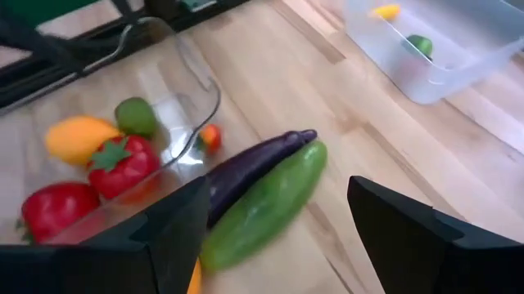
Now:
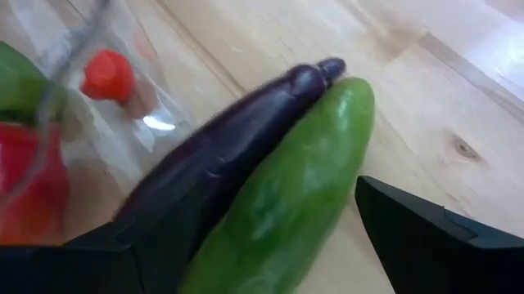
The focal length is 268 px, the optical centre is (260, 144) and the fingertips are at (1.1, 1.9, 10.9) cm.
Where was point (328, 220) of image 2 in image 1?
[290, 211]
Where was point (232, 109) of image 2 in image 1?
[253, 148]
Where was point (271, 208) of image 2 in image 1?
[263, 198]
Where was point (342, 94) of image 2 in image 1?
[309, 148]
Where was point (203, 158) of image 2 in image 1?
[235, 169]
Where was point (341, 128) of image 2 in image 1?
[305, 164]
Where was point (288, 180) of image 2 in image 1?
[273, 185]
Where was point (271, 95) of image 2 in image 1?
[273, 144]
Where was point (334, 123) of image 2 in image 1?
[302, 161]
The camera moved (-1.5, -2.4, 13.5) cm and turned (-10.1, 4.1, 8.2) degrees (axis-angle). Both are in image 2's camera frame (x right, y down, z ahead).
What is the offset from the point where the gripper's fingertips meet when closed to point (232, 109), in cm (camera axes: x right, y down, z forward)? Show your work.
Match in image 1: (253, 148)
Lens distortion: small
With the camera's turn undone = (253, 148) rotated by (10.1, -4.1, -8.2) degrees = (231, 103)
Shift in y = 103 − 109 = -6 px, too small to triangulate
Estimated depth ≈ 14.3 cm
Right of the camera = (x − centre x) × depth / focal length = (232 − 260) × 14.3 / 268 = -1.5 cm
Down from the camera = (y − centre y) × depth / focal length = (109 − 144) × 14.3 / 268 = -1.9 cm
From the fingertips = (right, down, depth) − fingertips = (-1.5, -1.9, 14.3) − (1.1, 1.9, 10.9) = (-2.6, -3.8, 3.4) cm
Is that point where the fingertips would close? no
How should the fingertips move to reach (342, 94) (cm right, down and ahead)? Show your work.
Match in image 1: (309, 148)
Lens distortion: small
With the camera's turn undone = (309, 148) rotated by (10.1, -4.1, -8.2) degrees = (287, 95)
Shift in x = 287 − 342 = -55 px
Pixels from centre = 287 − 260 = 27 px
Depth = (focal length × move right − pixels from centre × move ahead) / shift = (268 × (-1.5) − 27 × 13.5) / (-55) = (-402 − 364.5) / (-55) = -766.5 / (-55) = 13.9 cm
Right of the camera = (x − centre x) × depth / focal length = (342 − 260) × 13.9 / 268 = 4.3 cm
Down from the camera = (y − centre y) × depth / focal length = (94 − 144) × 13.9 / 268 = -2.6 cm
From the fingertips = (right, down, depth) − fingertips = (4.3, -2.6, 13.9) − (1.1, 1.9, 10.9) = (3.2, -4.5, 3.0) cm
Is that point where the fingertips would close? no
